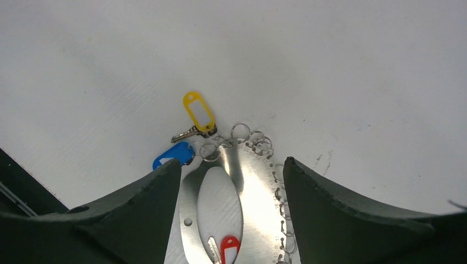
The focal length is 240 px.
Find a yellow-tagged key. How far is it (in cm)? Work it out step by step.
Location: (201, 115)
Edges: (188, 93), (210, 130)
Apparent size = sqrt((210 - 188)**2 + (130 - 93)**2) = 43 px
Physical size ~ 5.0 cm
Distance from the camera = focal length * physical size / apparent size = 240 * 5.0 / 43 = 27.9 cm
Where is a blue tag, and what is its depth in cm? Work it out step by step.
Location: (180, 152)
Edges: (158, 157), (193, 151)
Apparent size = sqrt((193 - 158)**2 + (157 - 151)**2) = 36 px
Physical size ~ 3.9 cm
Distance from the camera = focal length * physical size / apparent size = 240 * 3.9 / 36 = 26.0 cm
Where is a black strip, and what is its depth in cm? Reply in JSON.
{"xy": [18, 181], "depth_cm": 24.1}
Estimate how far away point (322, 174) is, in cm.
29.6
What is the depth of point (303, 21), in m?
0.301
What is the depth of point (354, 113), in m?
0.307
